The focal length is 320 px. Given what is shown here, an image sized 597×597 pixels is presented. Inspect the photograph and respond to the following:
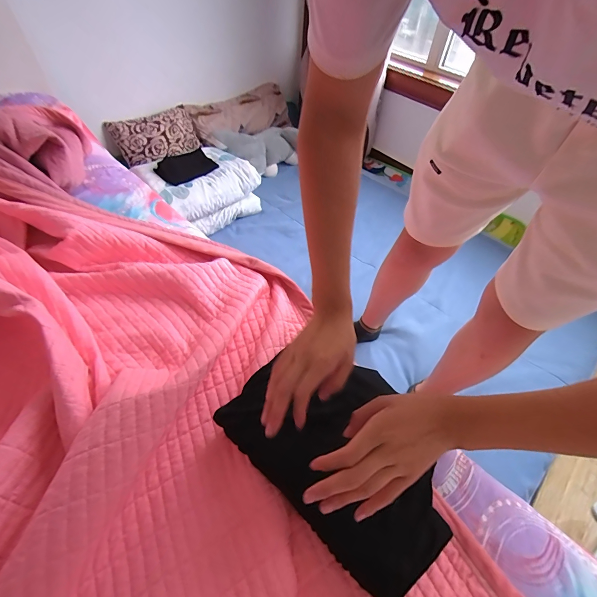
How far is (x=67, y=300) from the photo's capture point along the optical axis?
1.981ft

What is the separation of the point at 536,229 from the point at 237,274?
0.55m

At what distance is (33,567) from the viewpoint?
33.8cm

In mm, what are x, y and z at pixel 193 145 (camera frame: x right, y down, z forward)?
(-578, -841, 1761)

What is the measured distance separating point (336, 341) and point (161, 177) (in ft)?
4.37

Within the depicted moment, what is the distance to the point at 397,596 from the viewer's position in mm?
363

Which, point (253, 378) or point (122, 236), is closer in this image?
point (253, 378)

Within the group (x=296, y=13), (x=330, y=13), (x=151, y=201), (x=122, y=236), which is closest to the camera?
(x=330, y=13)

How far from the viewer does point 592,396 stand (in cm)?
29.4

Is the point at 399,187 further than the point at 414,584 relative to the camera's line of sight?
Yes

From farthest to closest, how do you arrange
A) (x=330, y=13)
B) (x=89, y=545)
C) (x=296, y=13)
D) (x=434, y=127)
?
(x=296, y=13) → (x=434, y=127) → (x=89, y=545) → (x=330, y=13)

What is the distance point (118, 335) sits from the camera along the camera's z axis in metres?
0.58

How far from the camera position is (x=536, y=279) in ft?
1.74

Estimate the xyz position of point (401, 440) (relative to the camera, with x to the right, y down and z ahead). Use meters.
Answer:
(0.112, 0.154, 0.349)

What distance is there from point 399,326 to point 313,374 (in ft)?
2.90

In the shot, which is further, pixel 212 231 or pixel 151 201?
pixel 212 231

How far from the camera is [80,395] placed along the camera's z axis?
459mm

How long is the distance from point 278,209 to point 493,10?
55.22 inches

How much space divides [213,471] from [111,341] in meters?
0.30

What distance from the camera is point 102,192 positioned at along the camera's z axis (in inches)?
35.64

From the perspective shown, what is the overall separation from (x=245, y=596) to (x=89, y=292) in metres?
0.57

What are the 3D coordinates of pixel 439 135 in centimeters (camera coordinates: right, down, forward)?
(24.2, -28.1, 55.3)

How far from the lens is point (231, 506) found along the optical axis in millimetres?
421
